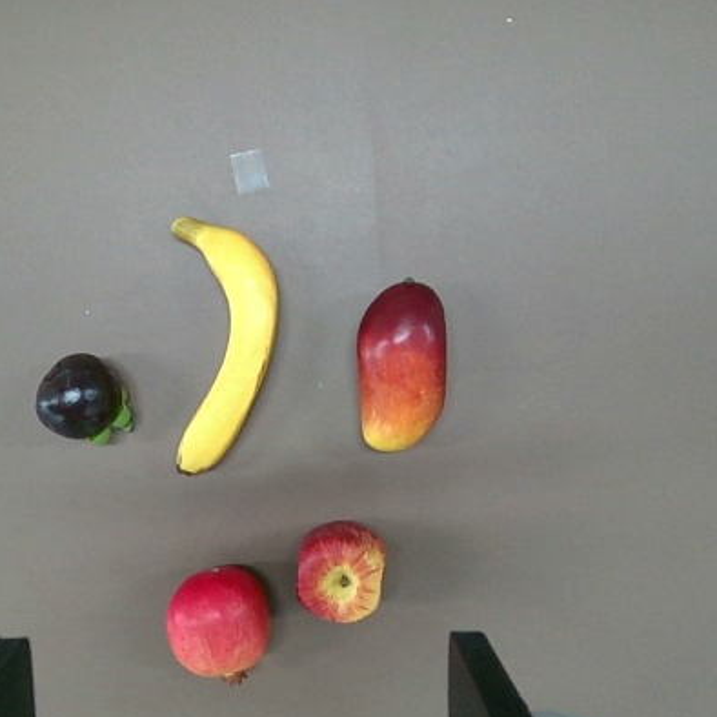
Would moving the gripper 610 mm in its pointing direction leave it still before the small pale square at <250, 171>? Write 1 for yes and 0 for no.
0
In this camera frame, is the small pale square at <250, 171> above or below where the gripper is pointing, i.e. should it move up or down?
Up.
